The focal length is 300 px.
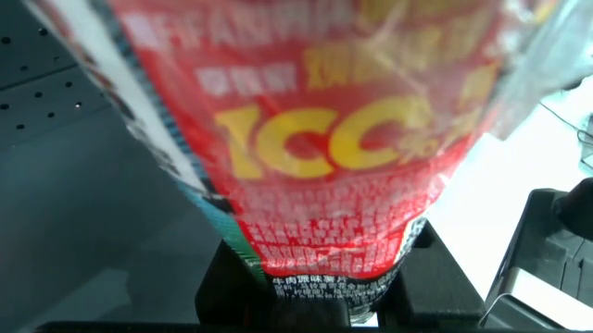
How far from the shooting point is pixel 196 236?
264 mm

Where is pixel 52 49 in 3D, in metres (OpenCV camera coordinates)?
(-0.206, -0.102, 0.254)

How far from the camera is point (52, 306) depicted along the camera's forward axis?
8.42 inches

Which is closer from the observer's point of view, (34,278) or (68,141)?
(34,278)

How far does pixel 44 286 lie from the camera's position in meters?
0.220

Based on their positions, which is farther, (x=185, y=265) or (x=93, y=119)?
(x=93, y=119)

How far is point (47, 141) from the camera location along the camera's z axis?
11.19 inches

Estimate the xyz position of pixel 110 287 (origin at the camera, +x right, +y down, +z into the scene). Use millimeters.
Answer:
(-141, 89, 228)

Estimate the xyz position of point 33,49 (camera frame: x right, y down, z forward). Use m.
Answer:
(-0.213, -0.098, 0.244)

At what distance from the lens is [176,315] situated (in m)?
0.226

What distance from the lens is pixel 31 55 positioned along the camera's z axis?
245 mm

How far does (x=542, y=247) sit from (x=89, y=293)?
1.647 feet

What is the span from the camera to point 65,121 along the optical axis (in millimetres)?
298

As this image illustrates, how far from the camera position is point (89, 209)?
0.258 m

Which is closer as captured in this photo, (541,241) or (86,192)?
(86,192)

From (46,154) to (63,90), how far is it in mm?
62

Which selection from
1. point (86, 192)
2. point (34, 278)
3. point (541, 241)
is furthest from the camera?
point (541, 241)

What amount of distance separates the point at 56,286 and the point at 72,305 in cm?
2.1

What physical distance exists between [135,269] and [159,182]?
8.3 cm

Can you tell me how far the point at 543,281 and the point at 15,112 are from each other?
22.69 inches

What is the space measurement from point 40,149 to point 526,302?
20.93 inches

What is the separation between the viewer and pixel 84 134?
298 millimetres

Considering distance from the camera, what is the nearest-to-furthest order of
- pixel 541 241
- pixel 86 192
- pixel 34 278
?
pixel 34 278 < pixel 86 192 < pixel 541 241
